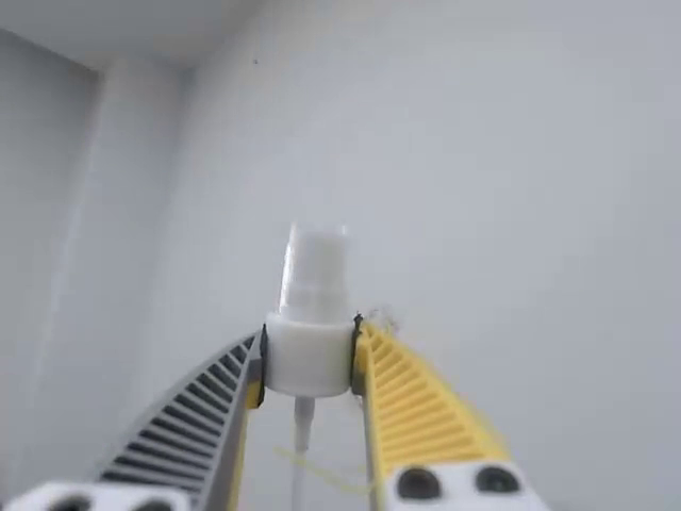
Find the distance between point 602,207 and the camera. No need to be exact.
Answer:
That's 48 cm.
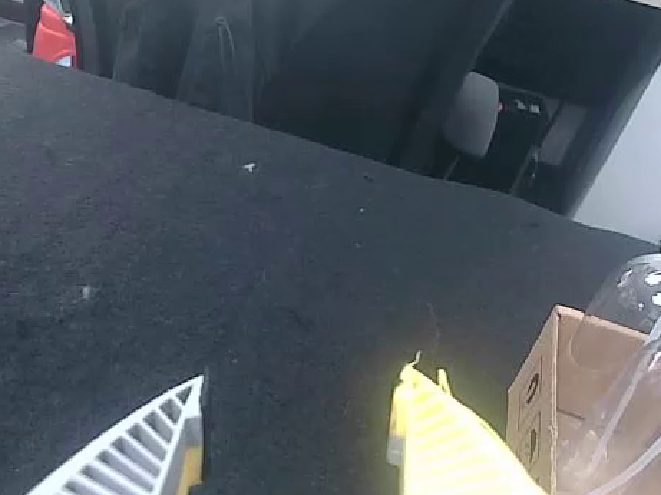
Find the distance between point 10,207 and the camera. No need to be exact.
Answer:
That's 38 cm.
